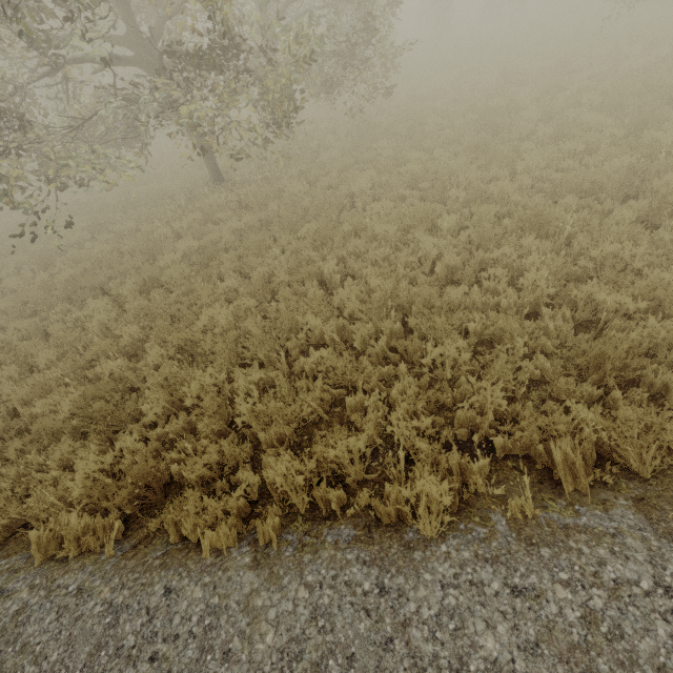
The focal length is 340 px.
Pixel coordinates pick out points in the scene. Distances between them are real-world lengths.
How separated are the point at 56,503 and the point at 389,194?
343 inches

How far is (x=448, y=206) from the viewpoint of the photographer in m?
7.39

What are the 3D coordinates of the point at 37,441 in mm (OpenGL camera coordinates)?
(-4918, -1720, -5531)

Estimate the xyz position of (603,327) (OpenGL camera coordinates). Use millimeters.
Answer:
(3682, 123, -4648)

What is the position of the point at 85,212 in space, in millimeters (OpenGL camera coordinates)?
(-10726, 5284, -14391)

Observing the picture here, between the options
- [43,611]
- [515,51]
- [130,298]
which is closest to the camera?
[43,611]

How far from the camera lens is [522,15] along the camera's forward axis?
2462 cm

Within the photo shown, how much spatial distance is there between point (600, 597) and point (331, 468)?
258 cm

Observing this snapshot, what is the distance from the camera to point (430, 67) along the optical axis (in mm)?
19812

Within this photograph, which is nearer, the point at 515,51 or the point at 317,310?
the point at 317,310

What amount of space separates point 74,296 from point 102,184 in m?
3.47

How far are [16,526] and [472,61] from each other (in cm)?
2438

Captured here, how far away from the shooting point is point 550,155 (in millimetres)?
7719

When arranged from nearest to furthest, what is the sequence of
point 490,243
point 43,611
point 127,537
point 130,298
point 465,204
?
point 43,611
point 127,537
point 490,243
point 465,204
point 130,298

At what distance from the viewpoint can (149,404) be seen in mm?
5406

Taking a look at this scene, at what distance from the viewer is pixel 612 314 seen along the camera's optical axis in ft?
14.6

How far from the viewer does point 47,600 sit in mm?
3314

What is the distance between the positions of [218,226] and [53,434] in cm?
636

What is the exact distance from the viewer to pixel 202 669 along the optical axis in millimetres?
2639

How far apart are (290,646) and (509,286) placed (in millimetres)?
5524

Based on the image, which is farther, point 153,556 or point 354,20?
point 354,20

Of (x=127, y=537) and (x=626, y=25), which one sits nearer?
(x=127, y=537)

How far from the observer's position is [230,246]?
9000mm
